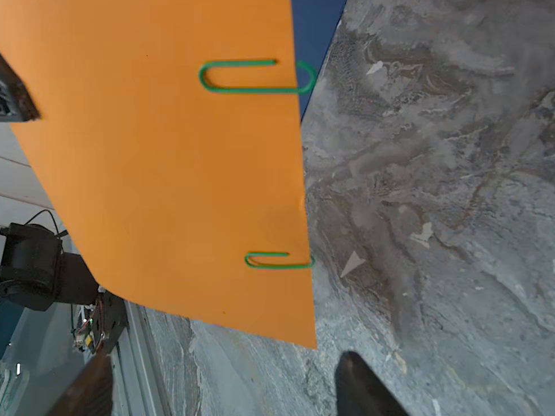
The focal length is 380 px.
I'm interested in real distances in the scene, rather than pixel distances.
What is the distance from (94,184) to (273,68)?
3.37 inches

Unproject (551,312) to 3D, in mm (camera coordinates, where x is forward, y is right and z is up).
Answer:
(191, 118, -41)

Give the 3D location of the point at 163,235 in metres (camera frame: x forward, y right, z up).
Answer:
(0.149, -0.046, -0.010)

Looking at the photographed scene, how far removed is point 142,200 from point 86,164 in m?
0.024

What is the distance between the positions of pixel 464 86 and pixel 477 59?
0.016 metres

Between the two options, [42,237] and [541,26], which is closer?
[541,26]

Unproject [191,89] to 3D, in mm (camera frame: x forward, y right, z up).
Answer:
(100, -24, 31)

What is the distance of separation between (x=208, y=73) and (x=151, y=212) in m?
0.063

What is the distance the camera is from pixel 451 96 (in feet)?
0.784

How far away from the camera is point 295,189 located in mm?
118

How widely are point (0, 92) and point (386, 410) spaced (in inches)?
5.37

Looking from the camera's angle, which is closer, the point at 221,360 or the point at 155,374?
the point at 221,360

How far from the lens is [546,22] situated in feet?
0.689

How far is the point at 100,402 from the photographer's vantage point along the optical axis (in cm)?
8.7

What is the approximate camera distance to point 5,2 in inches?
3.78

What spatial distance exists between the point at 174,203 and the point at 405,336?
0.161 metres

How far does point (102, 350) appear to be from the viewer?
487 mm

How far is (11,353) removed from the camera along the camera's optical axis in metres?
0.835

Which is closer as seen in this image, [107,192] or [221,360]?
[107,192]

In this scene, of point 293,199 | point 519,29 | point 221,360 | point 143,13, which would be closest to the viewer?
point 143,13

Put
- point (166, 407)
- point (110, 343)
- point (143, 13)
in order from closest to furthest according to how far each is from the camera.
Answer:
1. point (143, 13)
2. point (166, 407)
3. point (110, 343)

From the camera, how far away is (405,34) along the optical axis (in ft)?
0.884

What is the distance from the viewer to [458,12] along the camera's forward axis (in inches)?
9.65
